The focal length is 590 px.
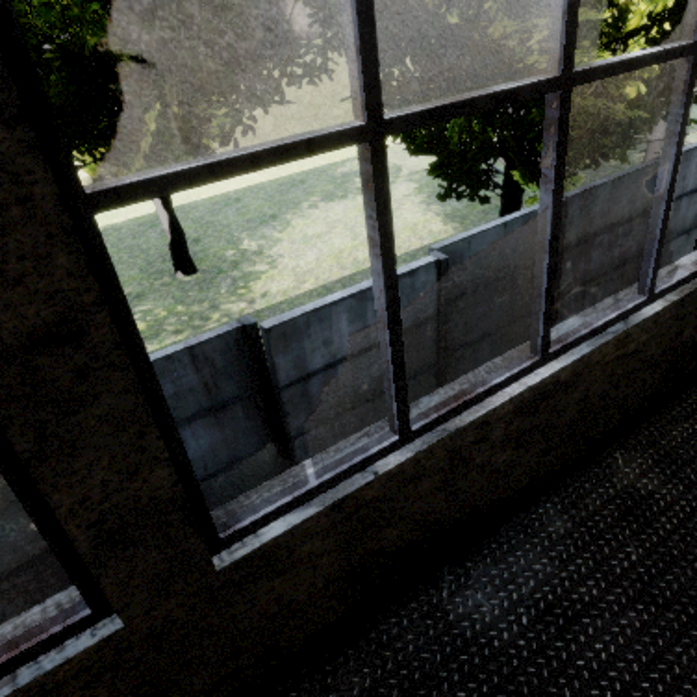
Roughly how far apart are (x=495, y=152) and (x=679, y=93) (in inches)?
412

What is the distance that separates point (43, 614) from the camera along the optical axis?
2115mm

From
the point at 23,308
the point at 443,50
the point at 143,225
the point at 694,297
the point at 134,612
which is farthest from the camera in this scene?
the point at 143,225

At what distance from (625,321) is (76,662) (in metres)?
3.07

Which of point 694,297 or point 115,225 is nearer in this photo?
point 694,297

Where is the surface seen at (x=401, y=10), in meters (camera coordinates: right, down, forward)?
(0.90, -5.34, 10.06)

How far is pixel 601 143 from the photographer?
10959 mm

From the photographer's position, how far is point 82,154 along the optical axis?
50.4 feet

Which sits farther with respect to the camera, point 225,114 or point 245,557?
point 225,114

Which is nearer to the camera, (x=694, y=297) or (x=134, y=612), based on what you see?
(x=134, y=612)

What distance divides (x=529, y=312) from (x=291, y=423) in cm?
497

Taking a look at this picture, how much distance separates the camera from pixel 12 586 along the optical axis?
6955mm

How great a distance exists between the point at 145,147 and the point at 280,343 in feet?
32.1

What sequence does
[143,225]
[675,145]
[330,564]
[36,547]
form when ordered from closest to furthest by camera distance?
[330,564] < [675,145] < [36,547] < [143,225]

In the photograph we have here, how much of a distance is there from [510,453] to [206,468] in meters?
5.64

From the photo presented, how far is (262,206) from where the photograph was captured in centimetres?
2386

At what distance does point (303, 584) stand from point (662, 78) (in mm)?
11402

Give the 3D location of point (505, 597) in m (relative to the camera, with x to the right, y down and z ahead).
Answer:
(0.81, 1.29, 2.88)

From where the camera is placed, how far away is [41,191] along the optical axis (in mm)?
1455

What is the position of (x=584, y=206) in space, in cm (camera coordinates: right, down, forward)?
(416, -244, 1033)

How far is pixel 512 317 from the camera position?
10359mm

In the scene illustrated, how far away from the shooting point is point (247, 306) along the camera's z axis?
1653 centimetres

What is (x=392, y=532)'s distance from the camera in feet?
8.85
